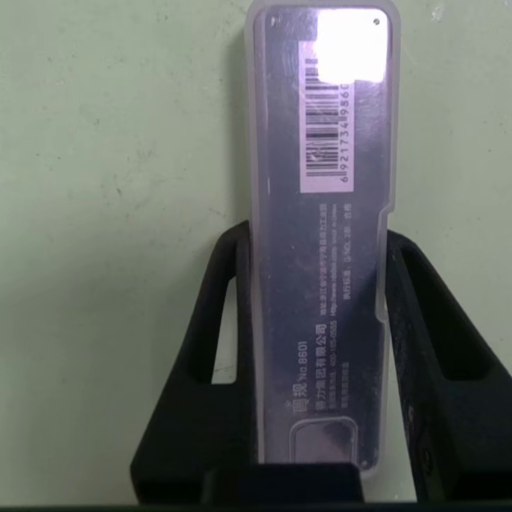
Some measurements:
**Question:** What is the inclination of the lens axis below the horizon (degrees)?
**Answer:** Approximately 79 degrees.

